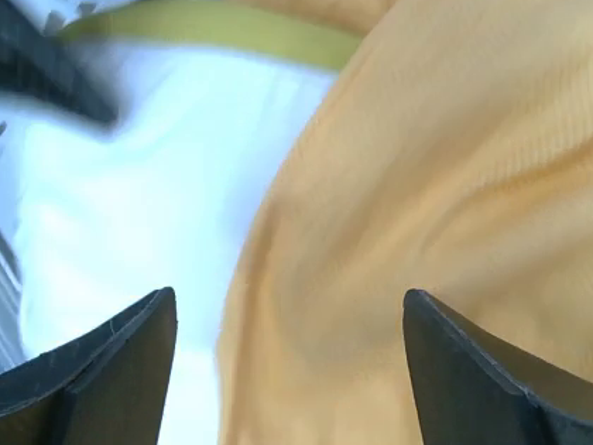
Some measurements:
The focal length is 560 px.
Operator: Looking at this photo, what's the depth of point [472, 6]?
(a) 7.9 cm
(b) 16.3 cm
(c) 5.5 cm
(d) 11.3 cm
Robot: b
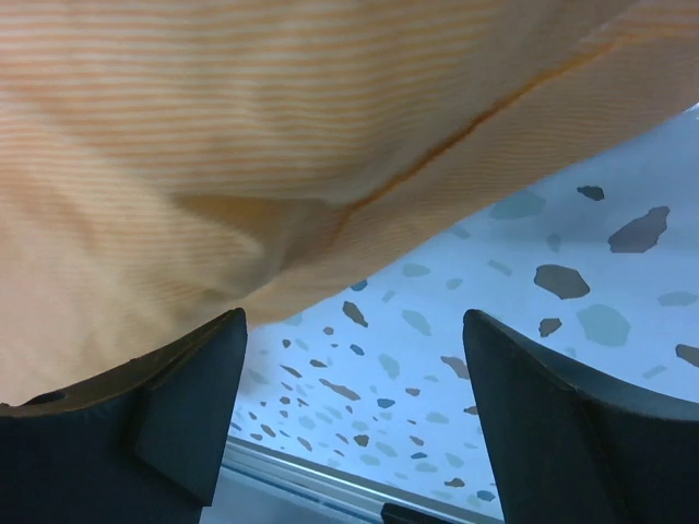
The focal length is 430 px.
Operator: Looking at this photo, what's the depth of point [471, 265]?
(a) 9.2 cm
(b) 18.7 cm
Robot: b
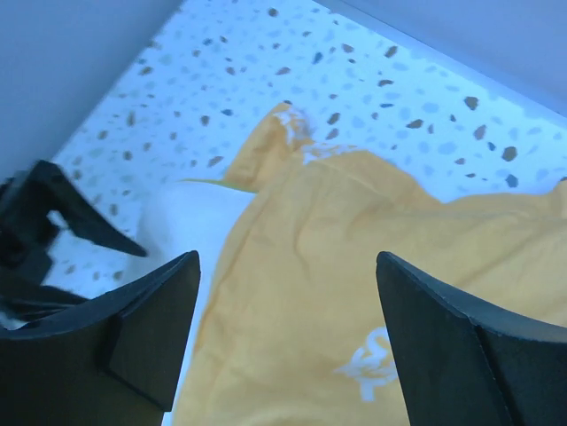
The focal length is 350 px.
Operator: Looking at this photo, what's the depth of point [27, 182]?
(a) 12.4 cm
(b) 18.8 cm
(c) 8.1 cm
(d) 28.5 cm
Robot: d
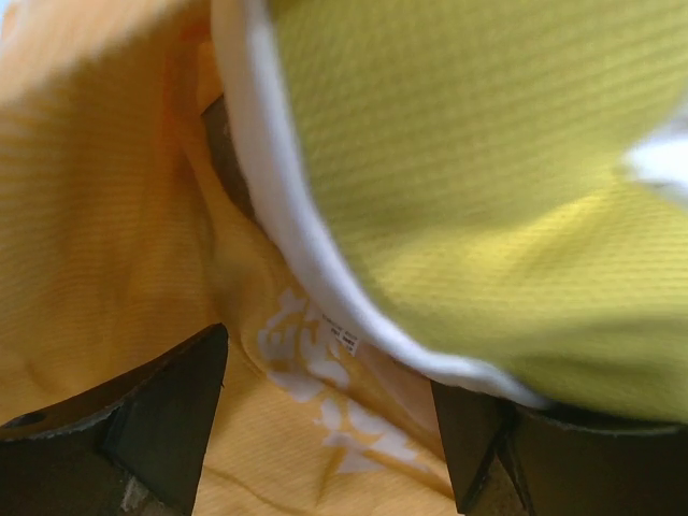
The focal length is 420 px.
Operator: Looking at this photo, what's the depth of point [593, 392]?
(a) 17.9 cm
(b) 10.9 cm
(c) 6.6 cm
(d) 4.0 cm
Robot: c
